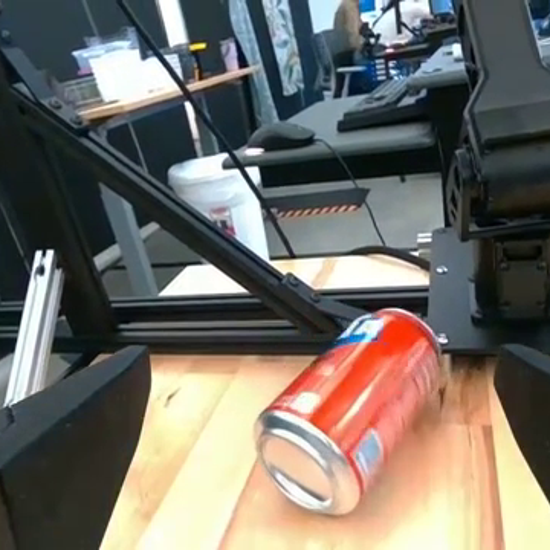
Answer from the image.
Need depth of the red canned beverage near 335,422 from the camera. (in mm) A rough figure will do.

232 millimetres

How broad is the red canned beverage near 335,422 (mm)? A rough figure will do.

58 millimetres

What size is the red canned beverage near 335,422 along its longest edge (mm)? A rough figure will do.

120 millimetres

